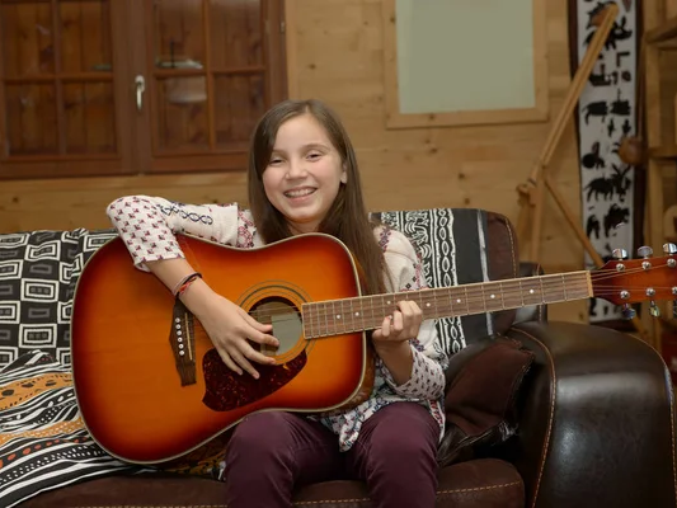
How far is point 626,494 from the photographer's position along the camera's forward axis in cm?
159

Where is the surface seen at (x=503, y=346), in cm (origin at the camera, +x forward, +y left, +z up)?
(185, -33, -19)

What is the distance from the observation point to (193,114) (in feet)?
12.1

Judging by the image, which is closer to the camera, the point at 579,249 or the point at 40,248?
the point at 40,248

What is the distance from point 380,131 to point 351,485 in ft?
7.41

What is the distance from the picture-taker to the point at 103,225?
3681 mm

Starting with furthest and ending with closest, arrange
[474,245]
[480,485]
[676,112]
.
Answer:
[676,112] → [474,245] → [480,485]

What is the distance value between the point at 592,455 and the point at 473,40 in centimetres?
236

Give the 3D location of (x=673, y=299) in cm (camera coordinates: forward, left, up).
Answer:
(150, -55, -7)

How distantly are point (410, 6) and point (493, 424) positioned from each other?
2.31m

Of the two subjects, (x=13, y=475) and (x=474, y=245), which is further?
(x=474, y=245)

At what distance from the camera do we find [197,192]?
367 centimetres

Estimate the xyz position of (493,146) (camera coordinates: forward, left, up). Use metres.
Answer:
(3.66, -0.62, 0.43)

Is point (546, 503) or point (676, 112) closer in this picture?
point (546, 503)

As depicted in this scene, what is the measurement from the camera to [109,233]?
2.35m

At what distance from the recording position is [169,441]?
5.38 ft

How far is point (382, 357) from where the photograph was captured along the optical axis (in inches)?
64.7

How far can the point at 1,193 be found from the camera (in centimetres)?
368

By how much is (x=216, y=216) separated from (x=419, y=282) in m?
0.43

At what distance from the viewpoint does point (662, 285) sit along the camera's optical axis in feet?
4.99

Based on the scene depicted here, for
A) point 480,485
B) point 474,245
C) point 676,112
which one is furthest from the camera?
point 676,112

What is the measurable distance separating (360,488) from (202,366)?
0.36 m

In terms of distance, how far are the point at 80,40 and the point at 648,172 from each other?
2309 millimetres
